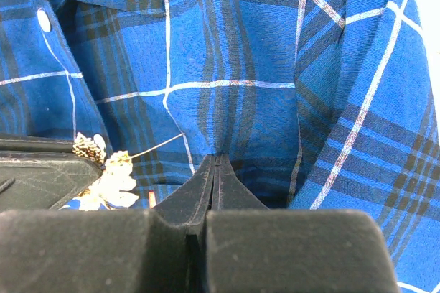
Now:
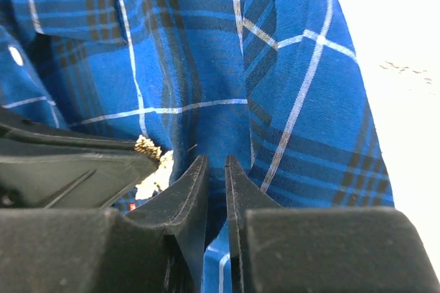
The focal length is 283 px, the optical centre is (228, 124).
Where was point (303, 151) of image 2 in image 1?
[374, 130]
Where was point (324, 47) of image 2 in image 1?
[402, 22]
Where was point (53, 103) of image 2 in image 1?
[80, 75]
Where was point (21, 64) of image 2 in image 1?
[47, 30]
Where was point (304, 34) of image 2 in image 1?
[388, 6]
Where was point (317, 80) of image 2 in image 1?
[395, 55]
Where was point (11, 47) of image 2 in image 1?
[38, 10]
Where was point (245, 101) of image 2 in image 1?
[295, 82]
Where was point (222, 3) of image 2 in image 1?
out of view
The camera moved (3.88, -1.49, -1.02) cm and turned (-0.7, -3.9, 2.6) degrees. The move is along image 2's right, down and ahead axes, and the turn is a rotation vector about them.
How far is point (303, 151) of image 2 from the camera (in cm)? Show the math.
In image 1: (374, 130)
Lens distortion: small
Without the rotation = (374, 130) rotated by (0.7, 3.9, -2.6) degrees = (399, 119)
Disparity in x = 399 - 303 = 96 px
Pixels from centre = 399 - 228 = 171 px
Depth = (focal length * move right - pixels from centre * move ahead) / disparity = (283 * 3.88 - 171 * (-1.02)) / 96 = (1098.04 - (-174.42)) / 96 = 1272.46 / 96 = 13.3 cm
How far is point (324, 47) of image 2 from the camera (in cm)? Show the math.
In image 1: (402, 22)
Lens distortion: small
Without the rotation = (402, 22) rotated by (0.7, 3.9, -2.6) degrees = (425, 5)
Disparity in x = 425 - 324 = 101 px
Pixels from centre = 425 - 228 = 197 px
Depth = (focal length * move right - pixels from centre * move ahead) / disparity = (283 * 3.88 - 197 * (-1.02)) / 101 = (1098.04 - (-200.94)) / 101 = 1298.98 / 101 = 12.9 cm
